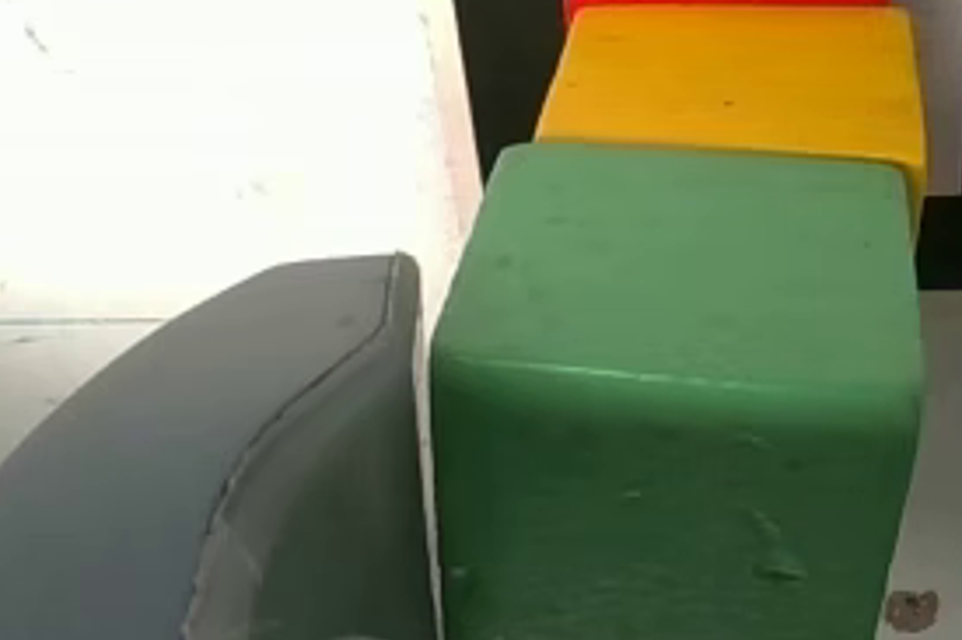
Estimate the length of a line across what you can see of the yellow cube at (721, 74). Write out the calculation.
True span ≈ 4.3 cm
Endpoints: (565, 46), (923, 112)
Span in pixels = √((923 - 565)² + (112 - 46)²) = 364 px
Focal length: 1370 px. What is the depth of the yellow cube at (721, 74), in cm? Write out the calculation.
Distance from the camera = focal length × true span / span in pixels = 1370 × 4.3 / 364 = 16.2 cm
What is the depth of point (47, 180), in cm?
26.3
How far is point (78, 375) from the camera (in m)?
0.292
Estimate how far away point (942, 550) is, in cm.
26.7
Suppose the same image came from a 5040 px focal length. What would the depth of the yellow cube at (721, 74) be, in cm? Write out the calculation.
Distance from the camera = focal length × true span / span in pixels = 5040 × 4.3 / 364 = 59.5 cm
